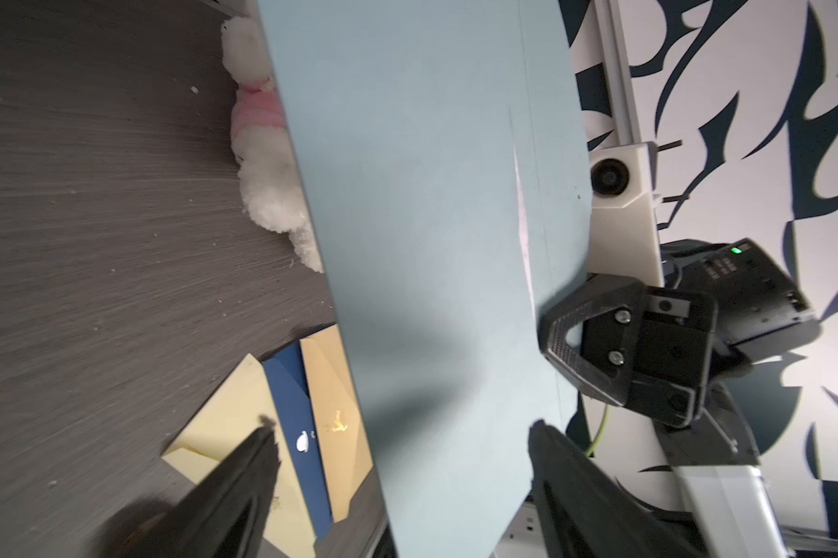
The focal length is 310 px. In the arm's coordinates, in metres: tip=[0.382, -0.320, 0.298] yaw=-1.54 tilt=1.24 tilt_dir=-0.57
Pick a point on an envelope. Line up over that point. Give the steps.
Envelope: pixel (346, 456)
Where the gripper would land: (399, 444)
Error right in the image ≈ 0.263 m (as if seen from straight overhead; perspective puts the point's pixel left of the landing spot)
Error up in the image ≈ -0.035 m
Image right, in the arm's axes = (cos(yaw), sin(yaw)) = (cos(-1.54), sin(-1.54)) = (0.031, -1.000)
Image up, in the arm's axes = (-sin(yaw), cos(yaw)) = (1.000, 0.031)
Move = error right × image right + error up × image up = 0.263 × (0.031, -1.000) + (-0.035) × (1.000, 0.031) = (-0.027, -0.264) m
New position = tip + move = (0.382, -0.320) + (-0.027, -0.264) = (0.355, -0.584) m
Distance to move = √((-0.027)² + (-0.264)²) = 0.265 m
Lined up already (within 0.02 m)? 0.265 ≥ 0.02, so no
